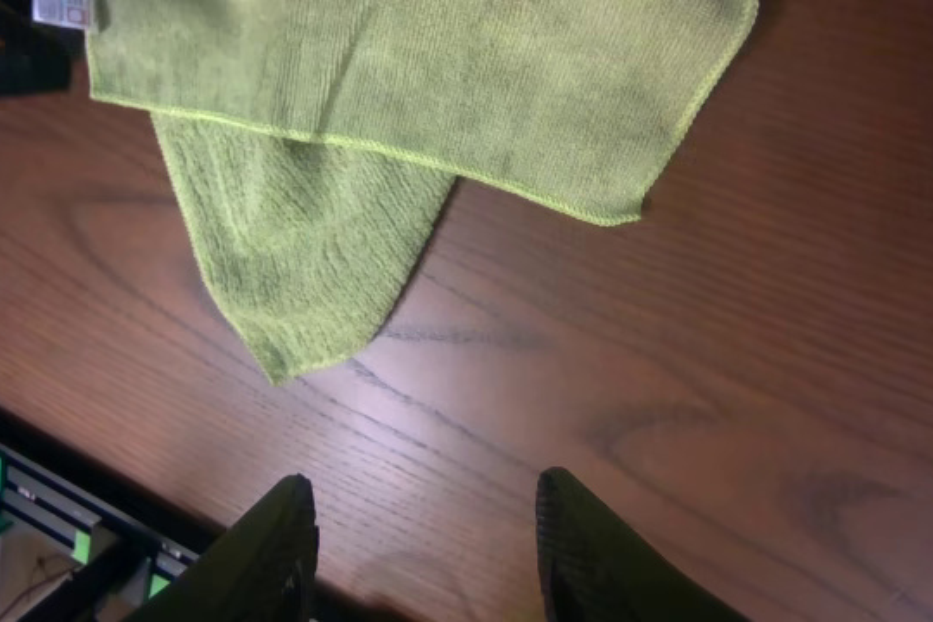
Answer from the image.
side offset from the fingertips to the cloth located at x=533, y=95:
Right by 2 inches
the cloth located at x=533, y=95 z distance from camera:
9 inches
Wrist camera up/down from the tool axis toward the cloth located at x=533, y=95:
Up
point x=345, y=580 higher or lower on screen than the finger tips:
Lower
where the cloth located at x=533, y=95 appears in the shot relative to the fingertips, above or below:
Above
